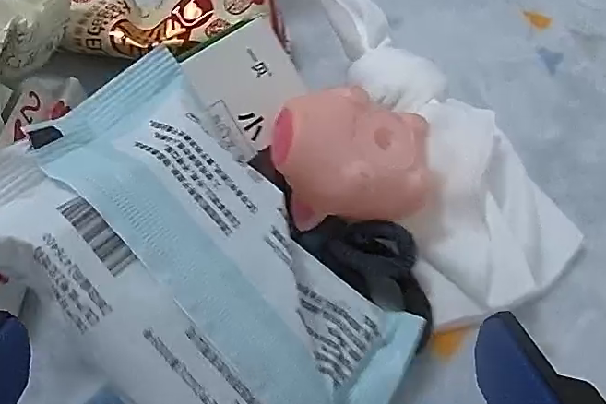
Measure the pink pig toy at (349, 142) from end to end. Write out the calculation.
Real size: about 3.5 cm
Endpoints: (344, 86), (357, 219)
Size in the image = sqrt((357 - 344)^2 + (219 - 86)^2) = 134 px
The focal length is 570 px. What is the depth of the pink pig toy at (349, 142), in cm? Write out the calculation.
Distance = focal length * real size / size in the image = 570 * 3.5 / 134 = 14.9 cm
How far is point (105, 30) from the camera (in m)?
0.194
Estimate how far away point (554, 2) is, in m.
0.253
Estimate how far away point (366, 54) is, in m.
0.187
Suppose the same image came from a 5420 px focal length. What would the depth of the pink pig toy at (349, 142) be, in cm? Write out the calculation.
Distance = focal length * real size / size in the image = 5420 * 3.5 / 134 = 141.6 cm
